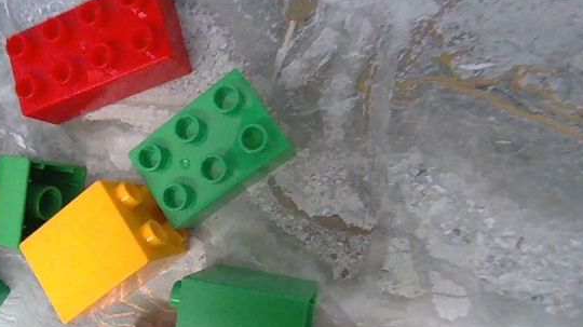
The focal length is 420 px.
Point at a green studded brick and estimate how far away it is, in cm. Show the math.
Position in the image: (212, 148)
Edge pixels: (151, 192), (267, 110)
Size in the image = √((267 − 151)² + (192 − 110)²) = 142 px
True size ≈ 4.7 cm
Distance from the camera = focal length × true size / size in the image = 420 × 4.7 / 142 = 13.9 cm
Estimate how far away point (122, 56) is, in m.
0.147
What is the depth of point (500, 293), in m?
0.134
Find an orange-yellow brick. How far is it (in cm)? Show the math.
Position in the image: (97, 247)
Edge pixels: (74, 199), (125, 281)
Size in the image = √((125 − 74)² + (281 − 199)²) = 97 px
True size ≈ 3.1 cm
Distance from the camera = focal length × true size / size in the image = 420 × 3.1 / 97 = 13.4 cm
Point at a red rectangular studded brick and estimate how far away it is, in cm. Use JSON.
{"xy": [97, 44], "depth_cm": 14.5}
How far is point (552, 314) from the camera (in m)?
0.130
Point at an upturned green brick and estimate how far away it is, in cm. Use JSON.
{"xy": [35, 201], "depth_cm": 15.0}
